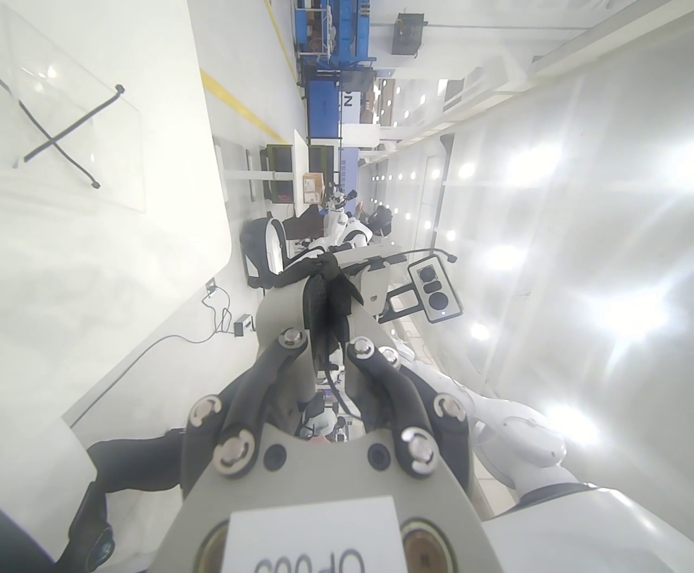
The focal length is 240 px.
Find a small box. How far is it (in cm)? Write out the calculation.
Location: (314, 188)
Edges: (313, 173), (313, 203)
Apparent size = 203 - 173 = 30 px
Real size ≈ 24.0 cm
Distance from the camera = focal length * real size / apparent size = 240 * 24.0 / 30 = 192.0 cm
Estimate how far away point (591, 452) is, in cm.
332.7
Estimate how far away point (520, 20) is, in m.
3.86
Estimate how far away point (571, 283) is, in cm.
356.5
